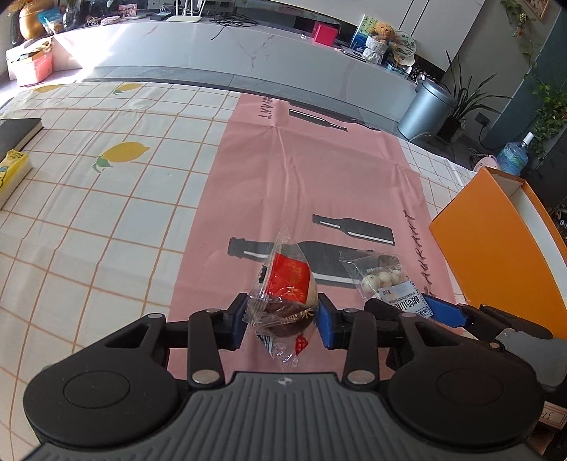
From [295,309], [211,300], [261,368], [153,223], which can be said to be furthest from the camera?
[153,223]

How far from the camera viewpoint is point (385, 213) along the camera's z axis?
0.985ft

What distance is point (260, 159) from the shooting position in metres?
0.29

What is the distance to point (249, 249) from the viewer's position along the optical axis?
223mm

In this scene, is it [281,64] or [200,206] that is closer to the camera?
[200,206]

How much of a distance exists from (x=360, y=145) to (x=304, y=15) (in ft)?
4.99

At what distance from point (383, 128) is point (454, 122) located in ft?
2.31

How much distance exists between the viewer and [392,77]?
1303 millimetres

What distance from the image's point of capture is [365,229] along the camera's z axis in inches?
10.82

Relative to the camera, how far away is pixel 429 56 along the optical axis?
131.8 centimetres

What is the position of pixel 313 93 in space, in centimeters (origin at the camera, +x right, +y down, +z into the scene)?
(17.1, -86.1, 142.1)

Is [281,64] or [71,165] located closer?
[71,165]

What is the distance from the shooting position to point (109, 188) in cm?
21.8

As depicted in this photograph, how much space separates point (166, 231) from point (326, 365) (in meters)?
0.17

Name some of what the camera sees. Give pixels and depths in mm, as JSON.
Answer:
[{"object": "pink bottle-print cloth", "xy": [319, 170], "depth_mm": 311}]

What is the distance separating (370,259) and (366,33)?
5.581ft

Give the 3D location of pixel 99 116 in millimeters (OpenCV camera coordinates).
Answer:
(-257, -167, 273)

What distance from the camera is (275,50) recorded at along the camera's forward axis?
1213mm
